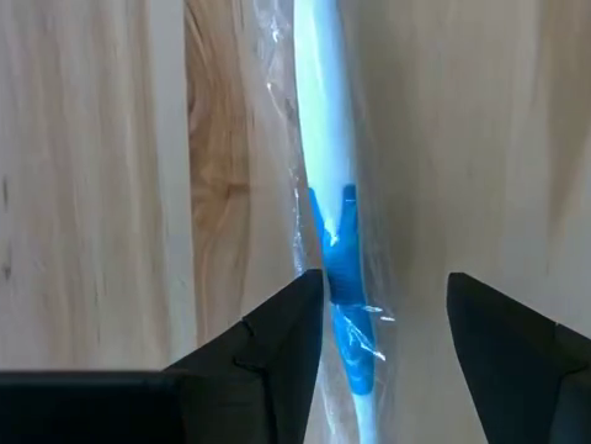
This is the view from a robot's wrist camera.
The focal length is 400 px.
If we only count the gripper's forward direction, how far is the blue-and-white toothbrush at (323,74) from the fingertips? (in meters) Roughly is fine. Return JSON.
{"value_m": 0.01}
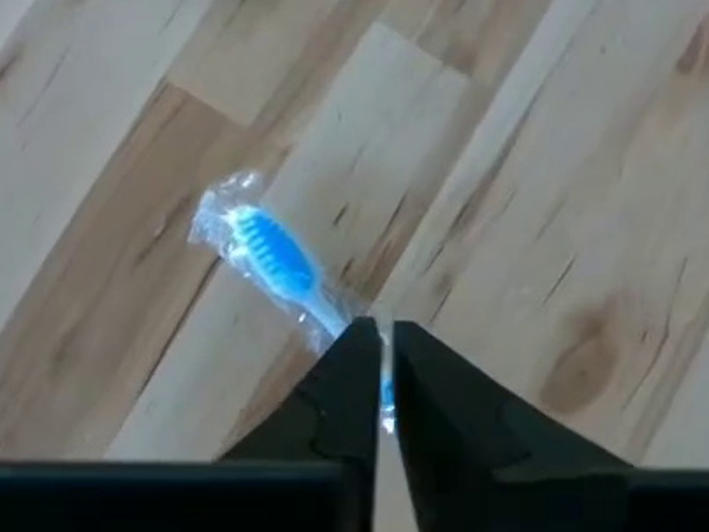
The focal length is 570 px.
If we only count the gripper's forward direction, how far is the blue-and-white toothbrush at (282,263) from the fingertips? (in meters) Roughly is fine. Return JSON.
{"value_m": 0.04}
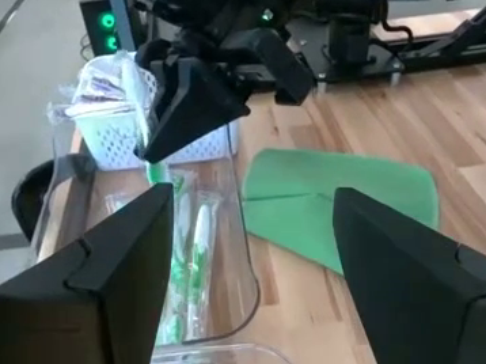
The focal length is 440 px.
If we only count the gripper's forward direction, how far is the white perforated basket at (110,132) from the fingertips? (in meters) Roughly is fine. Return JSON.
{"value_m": 0.36}
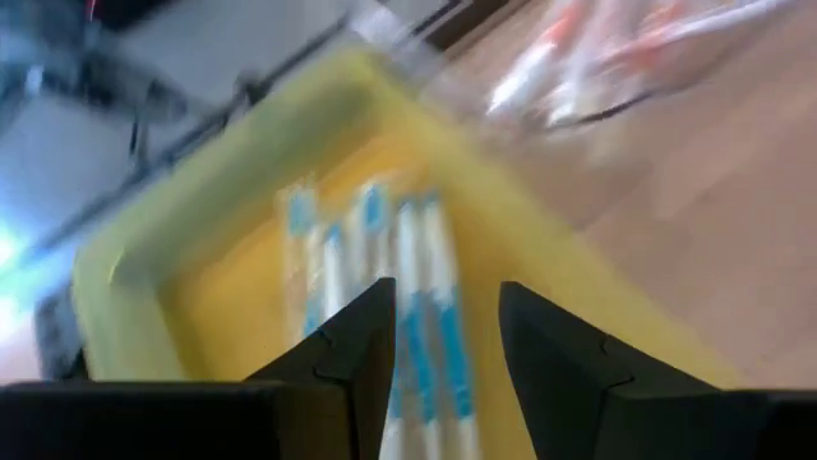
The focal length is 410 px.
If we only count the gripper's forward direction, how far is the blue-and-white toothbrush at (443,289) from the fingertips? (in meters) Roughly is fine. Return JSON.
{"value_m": 0.08}
